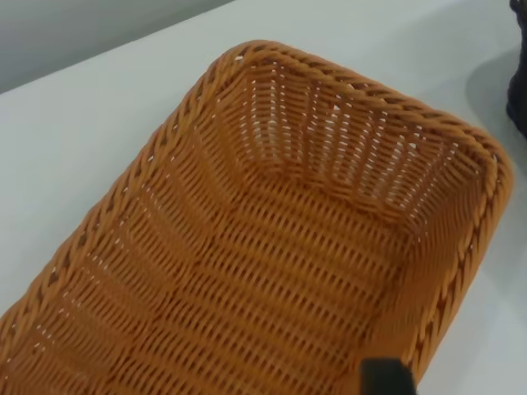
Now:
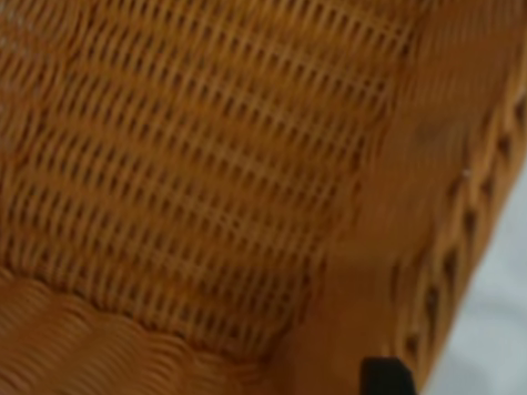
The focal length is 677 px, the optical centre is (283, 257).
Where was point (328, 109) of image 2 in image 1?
[312, 365]
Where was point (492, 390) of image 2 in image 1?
out of view
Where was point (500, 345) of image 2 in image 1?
out of view
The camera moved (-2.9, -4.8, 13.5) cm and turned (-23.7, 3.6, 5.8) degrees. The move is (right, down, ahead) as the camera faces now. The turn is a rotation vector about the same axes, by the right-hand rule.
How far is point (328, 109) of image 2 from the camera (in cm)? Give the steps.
Same point in image 1: (312, 365)
Lens distortion: small
Without the rotation = (312, 365) rotated by (23.7, -3.6, -5.8) degrees = (265, 79)
Disparity in x = 265 - 328 = -63 px
Pixels from centre = 265 - 283 = -18 px
Depth = (focal length * move right - pixels from centre * move ahead) / disparity = (677 * (-2.9) - (-18) * 13.5) / (-63) = (-1963.3 - (-243)) / (-63) = -1720.3 / (-63) = 27.3 cm
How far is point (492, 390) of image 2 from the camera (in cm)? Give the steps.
Same point in image 1: out of view, so can't triangulate
Estimated depth: about 30.1 cm
